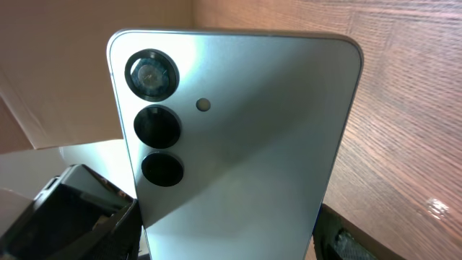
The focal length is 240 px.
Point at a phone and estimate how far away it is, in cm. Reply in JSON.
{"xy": [234, 98], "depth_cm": 6.8}
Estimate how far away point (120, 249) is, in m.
0.075
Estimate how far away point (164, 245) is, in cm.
9.8
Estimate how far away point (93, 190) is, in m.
0.170
